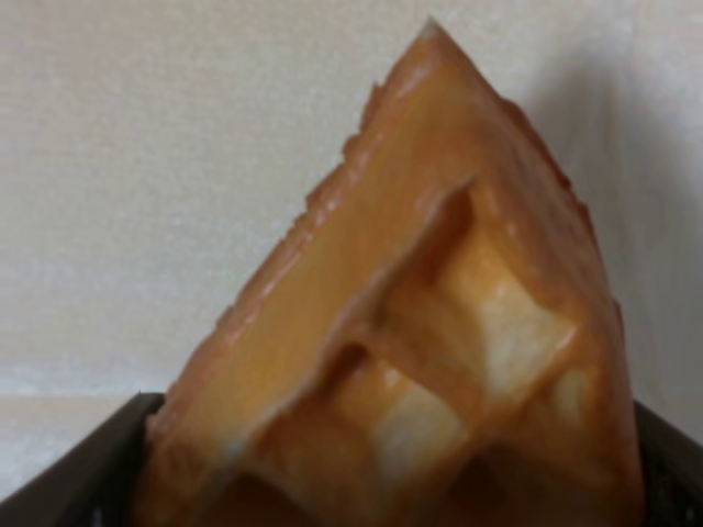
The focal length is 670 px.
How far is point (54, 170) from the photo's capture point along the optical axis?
0.144 meters

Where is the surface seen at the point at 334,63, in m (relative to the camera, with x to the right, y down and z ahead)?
(-0.004, -0.040, 0.134)

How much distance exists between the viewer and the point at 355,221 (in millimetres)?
77

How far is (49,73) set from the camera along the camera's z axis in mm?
136

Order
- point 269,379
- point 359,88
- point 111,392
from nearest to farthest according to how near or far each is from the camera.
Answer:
point 269,379 → point 359,88 → point 111,392

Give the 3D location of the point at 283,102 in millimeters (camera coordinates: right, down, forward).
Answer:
(-14, -33, 137)

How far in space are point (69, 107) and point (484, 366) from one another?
10.5cm

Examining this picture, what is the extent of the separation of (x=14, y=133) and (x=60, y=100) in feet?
0.042

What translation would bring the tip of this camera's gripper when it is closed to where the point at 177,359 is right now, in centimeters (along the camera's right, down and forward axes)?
(-4.5, -0.7, 4.1)

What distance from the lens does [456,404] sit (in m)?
0.077

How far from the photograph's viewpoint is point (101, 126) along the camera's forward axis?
0.460 feet

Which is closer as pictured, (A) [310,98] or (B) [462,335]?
(B) [462,335]

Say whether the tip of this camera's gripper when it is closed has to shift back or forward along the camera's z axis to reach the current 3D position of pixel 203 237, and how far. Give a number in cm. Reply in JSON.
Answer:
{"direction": "forward", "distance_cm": 2.9}

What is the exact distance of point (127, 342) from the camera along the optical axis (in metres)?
0.159

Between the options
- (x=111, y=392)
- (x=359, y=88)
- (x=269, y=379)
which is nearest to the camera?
(x=269, y=379)

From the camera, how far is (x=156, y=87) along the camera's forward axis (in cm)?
13.7

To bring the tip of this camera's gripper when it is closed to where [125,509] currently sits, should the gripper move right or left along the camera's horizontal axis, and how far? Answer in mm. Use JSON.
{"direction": "left", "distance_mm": 36}

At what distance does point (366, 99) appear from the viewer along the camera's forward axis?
0.449ft

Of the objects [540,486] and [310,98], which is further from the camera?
[310,98]

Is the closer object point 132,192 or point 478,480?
point 478,480

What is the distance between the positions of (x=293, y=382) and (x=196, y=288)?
8.4cm

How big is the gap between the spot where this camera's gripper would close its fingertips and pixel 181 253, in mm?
61

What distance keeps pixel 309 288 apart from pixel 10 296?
10.8 centimetres

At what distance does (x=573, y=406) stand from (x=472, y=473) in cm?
1.5

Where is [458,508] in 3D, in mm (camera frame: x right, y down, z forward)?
(13, 30, 82)

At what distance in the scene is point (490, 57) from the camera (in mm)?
133

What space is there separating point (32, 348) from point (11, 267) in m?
0.021
